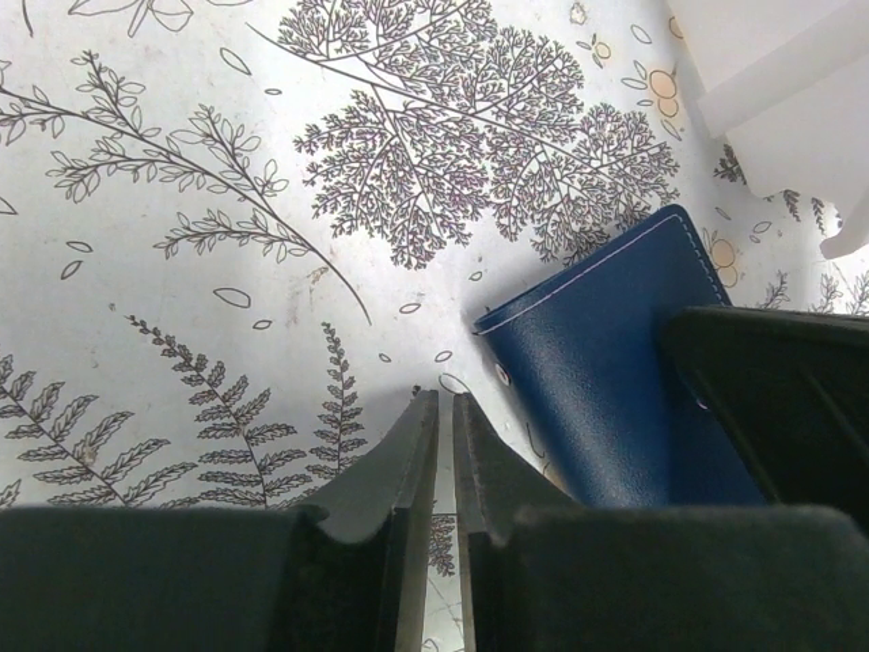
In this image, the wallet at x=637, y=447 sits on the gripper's right.
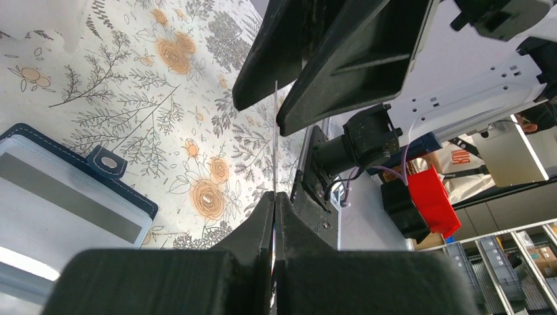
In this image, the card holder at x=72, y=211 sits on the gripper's left.
